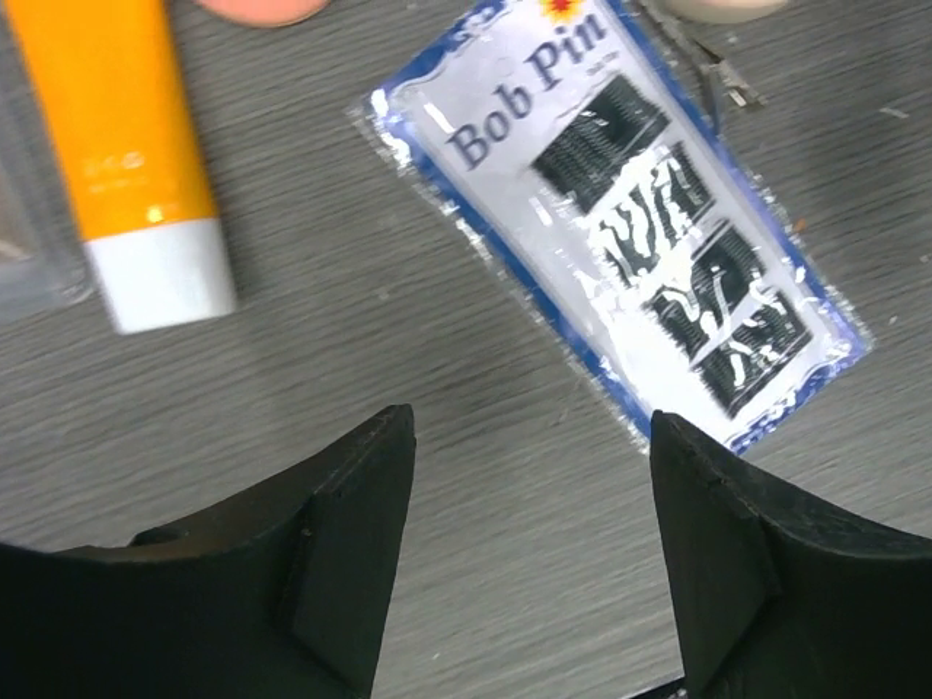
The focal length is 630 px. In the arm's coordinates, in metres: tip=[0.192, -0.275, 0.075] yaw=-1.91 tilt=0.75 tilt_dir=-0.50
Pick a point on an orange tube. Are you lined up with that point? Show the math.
Orange tube: at (96, 44)
Where the gripper would land, going straight down: (505, 382)
Offset right in the image: about -0.108 m
Offset up in the image: about 0.096 m
Image right, in the arm's axes = (cos(yaw), sin(yaw)) = (cos(-1.91), sin(-1.91)) = (-0.333, -0.943)
Image up, in the arm's axes = (-sin(yaw), cos(yaw)) = (0.943, -0.333)
Move = offset right * image right + offset up * image up = -0.108 * (-0.333, -0.943) + 0.096 * (0.943, -0.333) = (0.126, 0.070) m
Goal = tip + move = (0.192, -0.275) + (0.126, 0.070) = (0.318, -0.205) m
Length of the move = sqrt(0.126^2 + 0.070^2) = 0.144 m
Lined up (within 0.02 m)? 0.144 >= 0.02, so no
